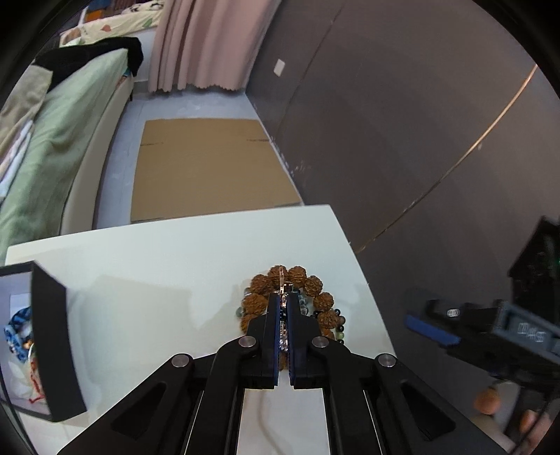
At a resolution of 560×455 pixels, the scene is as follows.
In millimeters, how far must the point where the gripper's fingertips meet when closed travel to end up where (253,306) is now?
42

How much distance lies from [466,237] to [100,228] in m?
1.07

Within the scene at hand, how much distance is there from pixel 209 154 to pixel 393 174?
2.509 ft

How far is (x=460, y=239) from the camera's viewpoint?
1.234 ft

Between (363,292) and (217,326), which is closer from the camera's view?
(217,326)

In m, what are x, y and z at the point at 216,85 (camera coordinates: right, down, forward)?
(-0.497, -1.209, 1.271)

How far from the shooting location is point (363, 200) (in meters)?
0.64

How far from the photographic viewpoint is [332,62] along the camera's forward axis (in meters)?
0.59

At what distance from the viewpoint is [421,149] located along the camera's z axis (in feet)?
1.40

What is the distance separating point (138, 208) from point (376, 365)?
2.681ft

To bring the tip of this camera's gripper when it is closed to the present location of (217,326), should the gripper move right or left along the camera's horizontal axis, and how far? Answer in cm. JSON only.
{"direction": "left", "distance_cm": 5.3}

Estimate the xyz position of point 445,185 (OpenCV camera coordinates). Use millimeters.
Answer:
(391, -138, 390)

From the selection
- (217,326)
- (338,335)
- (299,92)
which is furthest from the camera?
(299,92)

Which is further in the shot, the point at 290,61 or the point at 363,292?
the point at 290,61

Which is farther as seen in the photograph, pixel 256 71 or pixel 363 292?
pixel 256 71

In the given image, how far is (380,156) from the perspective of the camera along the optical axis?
54.8 centimetres

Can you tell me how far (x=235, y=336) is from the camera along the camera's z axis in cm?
16.7

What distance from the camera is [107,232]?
0.16 meters

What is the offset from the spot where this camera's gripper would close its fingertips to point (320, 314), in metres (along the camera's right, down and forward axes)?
(0.035, 0.029, 0.054)

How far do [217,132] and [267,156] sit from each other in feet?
1.01

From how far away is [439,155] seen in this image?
1.264ft

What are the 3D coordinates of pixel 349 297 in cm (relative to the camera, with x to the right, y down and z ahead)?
(7.3, 5.9, 22.1)

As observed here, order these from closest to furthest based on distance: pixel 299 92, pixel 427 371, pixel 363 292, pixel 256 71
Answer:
pixel 363 292 < pixel 427 371 < pixel 299 92 < pixel 256 71

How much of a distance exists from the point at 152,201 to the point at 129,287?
2.150 feet

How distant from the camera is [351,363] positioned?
65 mm

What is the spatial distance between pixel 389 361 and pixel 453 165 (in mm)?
520

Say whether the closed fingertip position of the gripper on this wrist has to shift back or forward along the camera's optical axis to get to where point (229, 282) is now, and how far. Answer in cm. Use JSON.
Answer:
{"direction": "forward", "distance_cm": 5.8}
